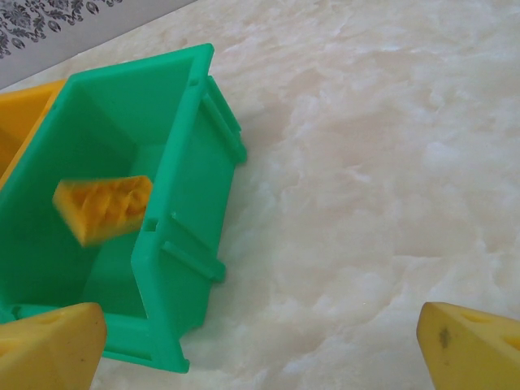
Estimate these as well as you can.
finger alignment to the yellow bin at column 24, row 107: 194 millimetres left; 26 millimetres up
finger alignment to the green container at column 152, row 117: 84 millimetres left; 21 millimetres up
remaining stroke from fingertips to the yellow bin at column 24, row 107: 200 millimetres
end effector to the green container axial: 183 millimetres
